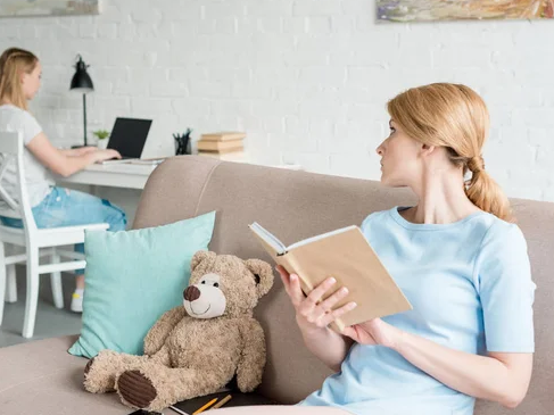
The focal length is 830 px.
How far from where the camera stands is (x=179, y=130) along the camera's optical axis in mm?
4143

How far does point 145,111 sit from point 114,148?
0.88 ft

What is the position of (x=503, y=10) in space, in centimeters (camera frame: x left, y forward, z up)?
(-85, 314, 74)

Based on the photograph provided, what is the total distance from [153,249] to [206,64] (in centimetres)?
206

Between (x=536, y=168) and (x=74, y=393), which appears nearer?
(x=74, y=393)

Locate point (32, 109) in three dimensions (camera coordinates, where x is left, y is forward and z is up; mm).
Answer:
(1387, 4691, 555)

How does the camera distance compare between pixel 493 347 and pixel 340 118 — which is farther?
pixel 340 118

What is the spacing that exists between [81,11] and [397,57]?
1.86 metres

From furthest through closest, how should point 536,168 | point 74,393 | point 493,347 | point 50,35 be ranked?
point 50,35, point 536,168, point 74,393, point 493,347

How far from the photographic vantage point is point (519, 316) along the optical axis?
1409 millimetres

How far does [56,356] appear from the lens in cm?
214

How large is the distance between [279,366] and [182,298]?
11.9 inches

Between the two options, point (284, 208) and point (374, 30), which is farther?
point (374, 30)

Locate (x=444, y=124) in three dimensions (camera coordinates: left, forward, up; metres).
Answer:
(-0.31, 1.53, 0.15)

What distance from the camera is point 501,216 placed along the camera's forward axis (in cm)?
160

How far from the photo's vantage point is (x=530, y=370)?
4.70ft

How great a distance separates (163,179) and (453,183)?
39.7 inches

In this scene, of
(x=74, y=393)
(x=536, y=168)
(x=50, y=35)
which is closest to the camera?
(x=74, y=393)

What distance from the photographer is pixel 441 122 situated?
5.02 ft

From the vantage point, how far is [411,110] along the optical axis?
1558 mm

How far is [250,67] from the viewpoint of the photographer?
387cm

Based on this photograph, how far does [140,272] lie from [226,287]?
29cm

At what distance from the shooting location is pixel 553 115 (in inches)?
123
